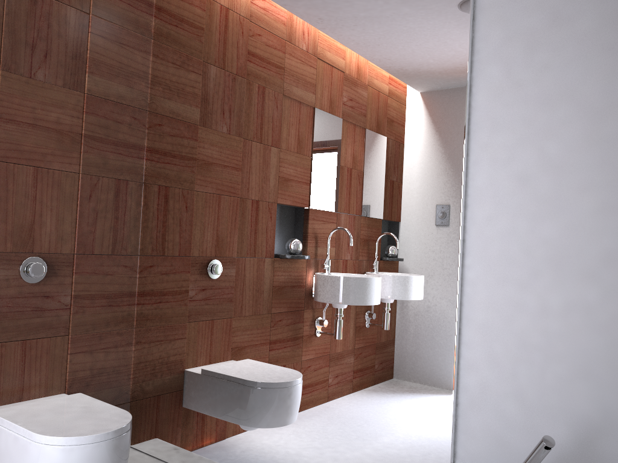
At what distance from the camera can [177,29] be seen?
2.26 m

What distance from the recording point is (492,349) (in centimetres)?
144

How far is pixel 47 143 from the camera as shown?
200 cm

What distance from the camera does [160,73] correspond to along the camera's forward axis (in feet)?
7.59

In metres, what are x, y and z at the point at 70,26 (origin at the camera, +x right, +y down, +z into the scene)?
(-0.92, -0.79, 2.06)

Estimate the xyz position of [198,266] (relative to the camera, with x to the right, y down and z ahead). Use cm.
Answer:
(-44, 14, 211)

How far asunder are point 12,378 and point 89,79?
1166 millimetres

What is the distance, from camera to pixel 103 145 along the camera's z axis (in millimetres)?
2180

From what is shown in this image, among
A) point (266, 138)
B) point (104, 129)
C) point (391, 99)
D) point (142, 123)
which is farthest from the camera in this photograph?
point (142, 123)

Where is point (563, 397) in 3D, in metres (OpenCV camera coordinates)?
(0.63, 0.41, 1.33)

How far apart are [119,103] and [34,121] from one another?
37 cm

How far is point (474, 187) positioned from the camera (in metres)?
1.49

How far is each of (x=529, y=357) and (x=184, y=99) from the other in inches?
63.7

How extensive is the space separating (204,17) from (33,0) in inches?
24.4

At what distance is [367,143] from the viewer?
5.51 ft

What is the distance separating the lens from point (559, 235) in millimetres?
1357

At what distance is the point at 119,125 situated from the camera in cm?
224

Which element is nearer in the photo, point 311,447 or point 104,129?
point 311,447

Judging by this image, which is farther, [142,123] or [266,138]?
[142,123]

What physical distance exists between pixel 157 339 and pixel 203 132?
0.87 meters

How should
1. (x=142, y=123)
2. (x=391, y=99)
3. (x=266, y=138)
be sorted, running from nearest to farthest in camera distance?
(x=391, y=99), (x=266, y=138), (x=142, y=123)

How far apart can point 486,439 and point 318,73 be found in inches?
48.7

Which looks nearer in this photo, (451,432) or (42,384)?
(451,432)
